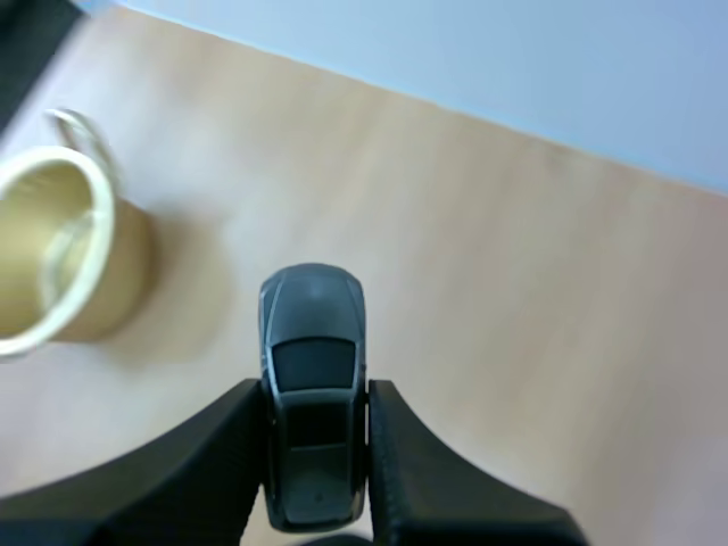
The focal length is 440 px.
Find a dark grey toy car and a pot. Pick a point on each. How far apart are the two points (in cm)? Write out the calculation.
Dark grey toy car: pixel (313, 387), depth ≈ 10.4 cm
Pot: pixel (51, 243), depth ≈ 40.7 cm
Gap in the image plane ≈ 28.7 cm
Depth gap = 40.7 - 10.4 = 30.3 cm
Distance = sqrt(gap in the image plane^2 + depth gap^2) = sqrt(28.7^2 + 30.3^2) = 41.7 cm
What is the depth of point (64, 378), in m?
0.38
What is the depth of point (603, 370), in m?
0.24
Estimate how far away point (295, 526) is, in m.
0.11
